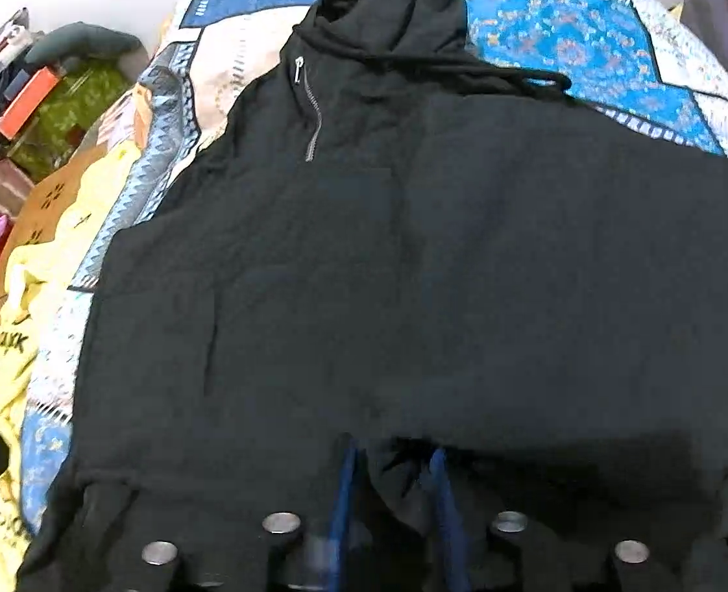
Question: Which is farther out, the point at <179, 525> or the point at <272, 272>?
Answer: The point at <272, 272> is more distant.

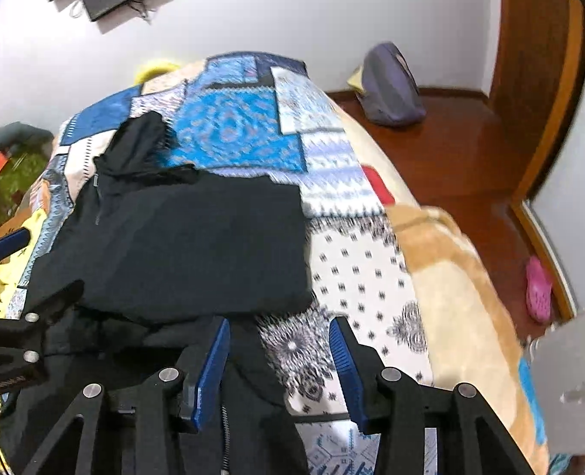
Question: Which is farther out, the point at <462, 334> or the point at <312, 101>?
Answer: The point at <312, 101> is more distant.

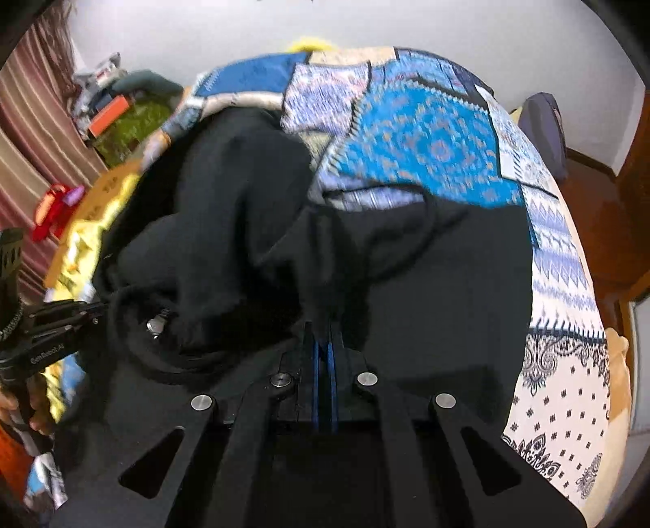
Question: Which is farther out, the point at <440, 186> or the point at <474, 345>?
Answer: The point at <440, 186> is more distant.

